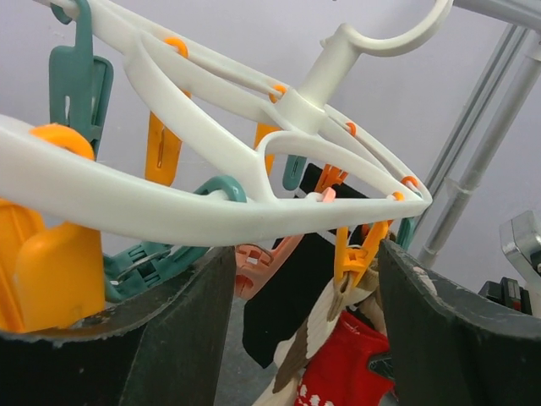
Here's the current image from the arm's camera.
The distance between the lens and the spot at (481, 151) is 15.0 in.
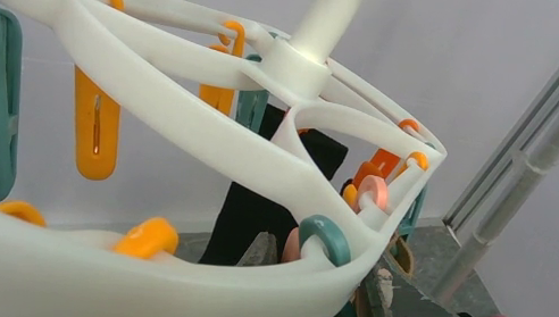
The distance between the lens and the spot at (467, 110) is 28.6 in.
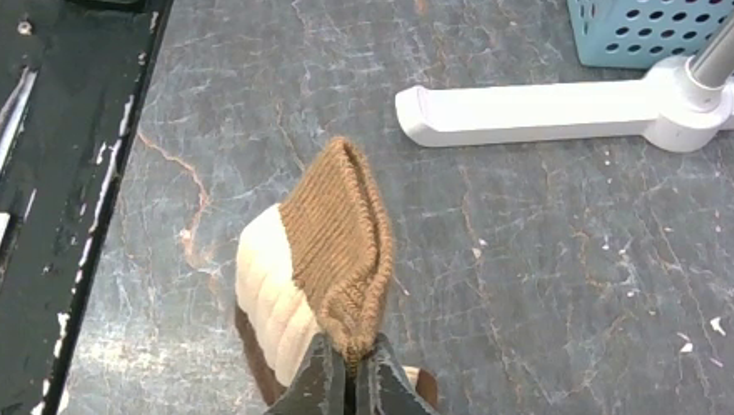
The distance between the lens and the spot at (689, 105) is 17.6 in.
